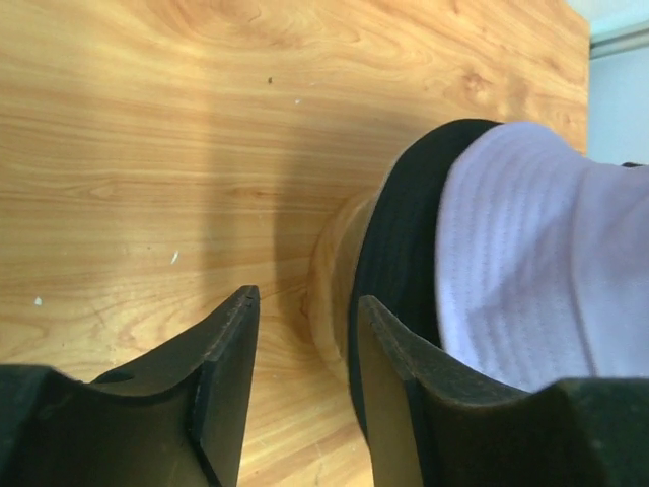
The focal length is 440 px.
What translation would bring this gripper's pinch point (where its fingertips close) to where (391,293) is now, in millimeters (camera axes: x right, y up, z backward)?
(36, -2, -47)

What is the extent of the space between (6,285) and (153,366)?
13.6 centimetres

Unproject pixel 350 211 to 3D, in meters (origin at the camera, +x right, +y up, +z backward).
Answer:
(0.017, 0.022, -0.303)

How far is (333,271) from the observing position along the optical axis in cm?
27.6

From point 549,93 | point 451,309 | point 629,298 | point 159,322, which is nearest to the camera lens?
point 629,298

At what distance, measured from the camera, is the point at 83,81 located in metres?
0.190

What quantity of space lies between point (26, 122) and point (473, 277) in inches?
7.72

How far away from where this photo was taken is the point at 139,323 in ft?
0.695

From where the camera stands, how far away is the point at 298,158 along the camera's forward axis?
0.279 m

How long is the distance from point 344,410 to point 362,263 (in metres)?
0.166

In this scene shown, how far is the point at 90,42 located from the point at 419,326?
0.638 ft

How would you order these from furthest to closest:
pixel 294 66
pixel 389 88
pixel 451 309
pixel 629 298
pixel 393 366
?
1. pixel 389 88
2. pixel 294 66
3. pixel 451 309
4. pixel 629 298
5. pixel 393 366

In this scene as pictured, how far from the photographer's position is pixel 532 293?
0.174 meters

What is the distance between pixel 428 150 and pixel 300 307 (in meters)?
0.130

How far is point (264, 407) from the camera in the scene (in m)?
0.267

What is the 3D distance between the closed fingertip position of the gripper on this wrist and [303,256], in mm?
137

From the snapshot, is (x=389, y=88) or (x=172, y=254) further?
(x=389, y=88)

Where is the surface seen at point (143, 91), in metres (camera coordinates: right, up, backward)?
(-0.088, 0.073, -0.209)

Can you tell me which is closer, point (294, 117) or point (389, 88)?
point (294, 117)

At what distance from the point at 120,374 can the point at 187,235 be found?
16.0 centimetres

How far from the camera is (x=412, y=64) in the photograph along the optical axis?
0.360m

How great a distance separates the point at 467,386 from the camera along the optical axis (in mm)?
74

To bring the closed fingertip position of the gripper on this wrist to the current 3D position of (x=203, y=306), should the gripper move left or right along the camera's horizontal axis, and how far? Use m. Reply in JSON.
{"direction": "left", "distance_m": 0.060}

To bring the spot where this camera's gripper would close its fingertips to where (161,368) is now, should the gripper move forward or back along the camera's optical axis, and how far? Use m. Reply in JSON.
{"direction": "back", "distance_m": 0.070}

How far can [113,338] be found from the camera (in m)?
0.203

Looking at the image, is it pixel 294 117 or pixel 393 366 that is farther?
pixel 294 117

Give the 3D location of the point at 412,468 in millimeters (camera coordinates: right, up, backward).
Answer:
(14, -35, -69)
